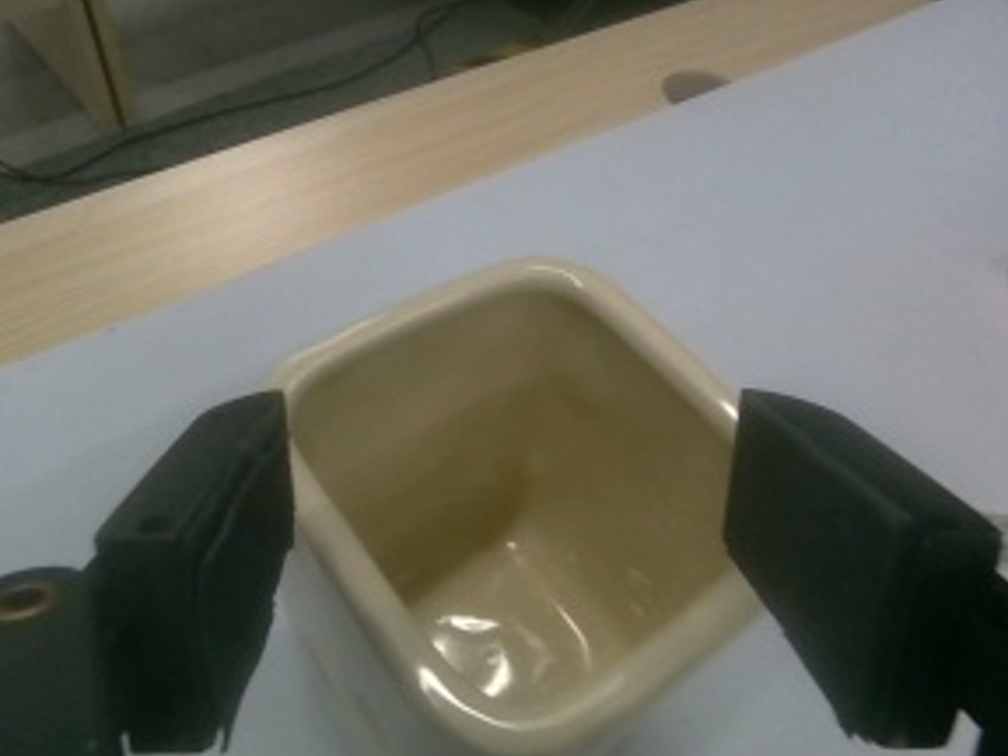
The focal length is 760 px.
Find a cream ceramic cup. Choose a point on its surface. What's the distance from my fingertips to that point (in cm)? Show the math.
Where the fingertips would meet: at (503, 446), depth ≈ 11.4 cm
Cream ceramic cup: at (516, 589), depth ≈ 22.9 cm
Ahead = object depth - fingertip depth = 22.9 - 11.4 = 11.5 cm
Right of the fingertips ≈ 1.4 cm
Down from the fingertips ≈ 5.1 cm
Straight-line distance = √(ahead² + right² + down²) = √(11.5² + 1.4² + 5.1²) = 12.7 cm
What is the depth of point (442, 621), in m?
0.222
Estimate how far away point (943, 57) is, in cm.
44.8
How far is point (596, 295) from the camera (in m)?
0.165
